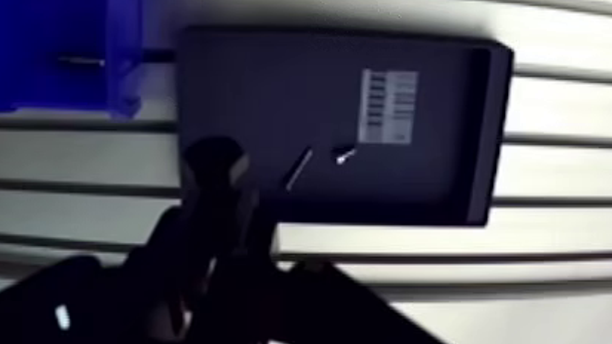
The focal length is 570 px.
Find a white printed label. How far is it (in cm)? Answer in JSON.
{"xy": [387, 110], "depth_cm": 37.6}
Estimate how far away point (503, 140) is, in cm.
39.8
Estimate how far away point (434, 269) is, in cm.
43.2
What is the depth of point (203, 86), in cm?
36.5
